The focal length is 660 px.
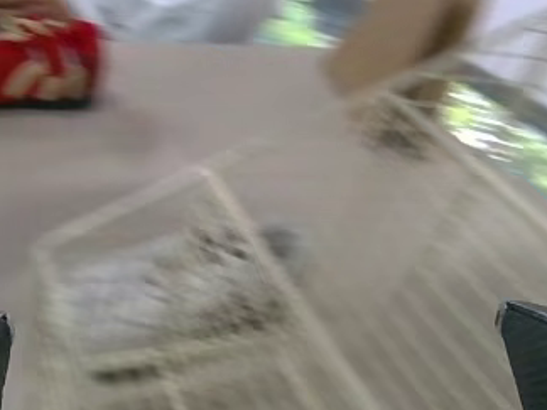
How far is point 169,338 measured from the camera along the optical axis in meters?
0.328

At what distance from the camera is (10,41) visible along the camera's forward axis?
19.36 inches

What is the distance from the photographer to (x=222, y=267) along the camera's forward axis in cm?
33.7

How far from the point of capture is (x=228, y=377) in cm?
35.4

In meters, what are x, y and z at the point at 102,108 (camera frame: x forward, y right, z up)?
(0.551, -0.146, 0.081)

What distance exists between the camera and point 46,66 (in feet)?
1.631

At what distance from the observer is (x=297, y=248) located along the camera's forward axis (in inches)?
14.06

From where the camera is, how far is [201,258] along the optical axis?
1.101 feet

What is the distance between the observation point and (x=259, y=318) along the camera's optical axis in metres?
0.355

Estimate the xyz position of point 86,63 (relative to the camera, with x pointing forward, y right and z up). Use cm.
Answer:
(51.5, -14.8, 11.2)

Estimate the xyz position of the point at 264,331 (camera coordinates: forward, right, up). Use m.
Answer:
(0.363, -0.006, -0.071)

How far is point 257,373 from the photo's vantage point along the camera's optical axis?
1.182ft
